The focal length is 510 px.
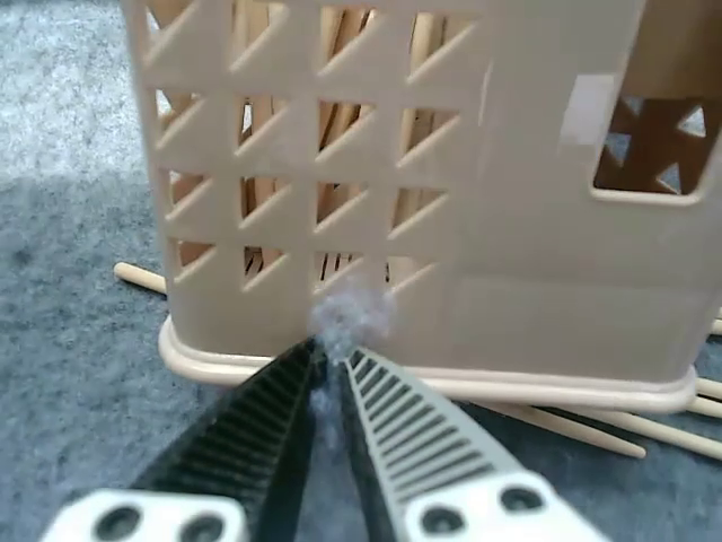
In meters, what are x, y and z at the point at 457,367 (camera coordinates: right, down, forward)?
(0.027, 0.027, 0.141)

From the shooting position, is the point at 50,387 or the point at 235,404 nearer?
the point at 235,404

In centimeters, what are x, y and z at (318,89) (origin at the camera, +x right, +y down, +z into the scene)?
(-0.9, -3.9, 11.1)

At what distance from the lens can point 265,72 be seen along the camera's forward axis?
0.360 ft

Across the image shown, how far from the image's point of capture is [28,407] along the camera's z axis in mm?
143

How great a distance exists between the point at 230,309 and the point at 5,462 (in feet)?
0.255

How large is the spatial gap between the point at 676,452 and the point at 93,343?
16.9 cm

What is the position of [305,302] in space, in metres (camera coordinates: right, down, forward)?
(-0.015, 0.008, 0.134)

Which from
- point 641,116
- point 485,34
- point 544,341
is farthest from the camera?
point 641,116

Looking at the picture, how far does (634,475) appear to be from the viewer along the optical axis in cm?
14.6

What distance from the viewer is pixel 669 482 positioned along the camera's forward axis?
0.146m

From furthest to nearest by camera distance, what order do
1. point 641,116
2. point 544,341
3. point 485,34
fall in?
point 641,116 → point 544,341 → point 485,34

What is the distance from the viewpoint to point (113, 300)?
0.146 metres

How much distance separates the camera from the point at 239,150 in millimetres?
118

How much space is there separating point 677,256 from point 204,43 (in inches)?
4.62

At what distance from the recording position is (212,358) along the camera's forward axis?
14.3 cm

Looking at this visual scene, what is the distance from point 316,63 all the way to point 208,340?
0.260 feet

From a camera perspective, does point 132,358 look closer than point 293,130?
No

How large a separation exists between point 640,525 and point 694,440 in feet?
0.094

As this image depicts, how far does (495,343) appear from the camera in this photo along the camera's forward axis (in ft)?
0.447

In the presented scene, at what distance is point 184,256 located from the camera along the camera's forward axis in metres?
0.134

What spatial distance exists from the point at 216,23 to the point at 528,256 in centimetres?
8.7
